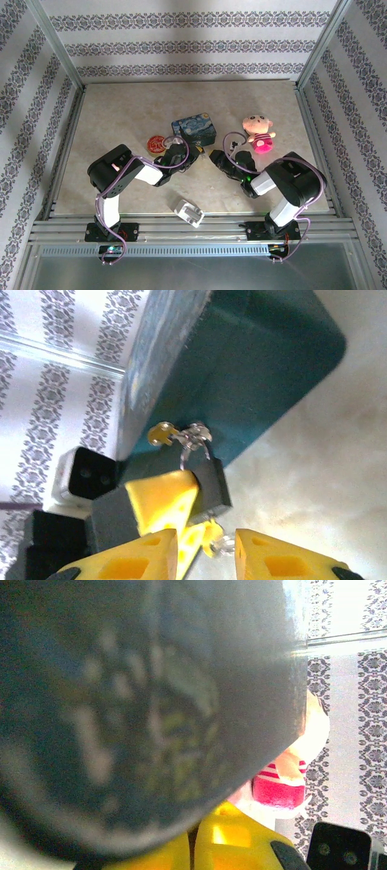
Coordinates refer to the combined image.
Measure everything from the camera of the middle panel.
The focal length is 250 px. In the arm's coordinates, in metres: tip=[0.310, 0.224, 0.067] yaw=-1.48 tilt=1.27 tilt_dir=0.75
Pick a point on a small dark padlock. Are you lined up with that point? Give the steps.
Small dark padlock: pixel (215, 482)
Spot straight below the gripper: (315, 542)
Gap right in the picture: about -0.021 m
Gap up in the picture: about 0.029 m
Picture right, in the arm's axes = (cos(yaw), sin(yaw)) = (cos(-1.48), sin(-1.48)) = (0.091, -0.996)
Picture up, in the arm's axes = (-sin(yaw), cos(yaw)) = (0.996, 0.091)
Move = gap right * picture right + gap up * picture up = -0.021 * (0.091, -0.996) + 0.029 * (0.996, 0.091) = (0.027, 0.024) m
Goal = tip + move = (0.310, 0.224) + (0.027, 0.024) = (0.337, 0.248) m
Distance to move = sqrt(0.027^2 + 0.024^2) = 0.036 m
Lined up (within 0.02 m)? 0.036 >= 0.02, so no
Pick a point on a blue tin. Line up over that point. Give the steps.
Blue tin: pixel (256, 360)
Spot straight below the gripper: (315, 542)
Gap right in the picture: about 0.023 m, ignoring height (the point only appears left of the landing spot because of the viewpoint)
Gap up in the picture: about 0.072 m
Picture right, in the arm's axes = (cos(yaw), sin(yaw)) = (cos(-1.48), sin(-1.48)) = (0.091, -0.996)
Picture up, in the arm's axes = (-sin(yaw), cos(yaw)) = (0.996, 0.091)
Move = gap right * picture right + gap up * picture up = 0.023 * (0.091, -0.996) + 0.072 * (0.996, 0.091) = (0.074, -0.016) m
Goal = tip + move = (0.310, 0.224) + (0.074, -0.016) = (0.384, 0.208) m
Distance to move = sqrt(0.074^2 + (-0.016)^2) = 0.076 m
Lined up before moving (within 0.02 m)? 0.076 >= 0.02, so no
